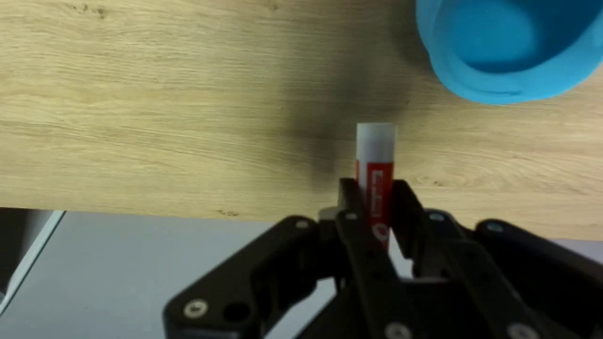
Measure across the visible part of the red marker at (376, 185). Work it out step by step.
Actual size: about 1.5 cm
Edges: (359, 185), (392, 186)
Apparent size = sqrt((392 - 359)^2 + (186 - 185)^2) = 33 px
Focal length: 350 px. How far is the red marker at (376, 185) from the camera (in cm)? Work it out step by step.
Depth = focal length * actual size / apparent size = 350 * 1.5 / 33 = 15.9 cm
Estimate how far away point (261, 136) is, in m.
0.330
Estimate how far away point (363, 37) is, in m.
0.257
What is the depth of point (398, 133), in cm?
32.4
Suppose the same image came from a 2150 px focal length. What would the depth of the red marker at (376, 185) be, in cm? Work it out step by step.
Depth = focal length * actual size / apparent size = 2150 * 1.5 / 33 = 97.7 cm
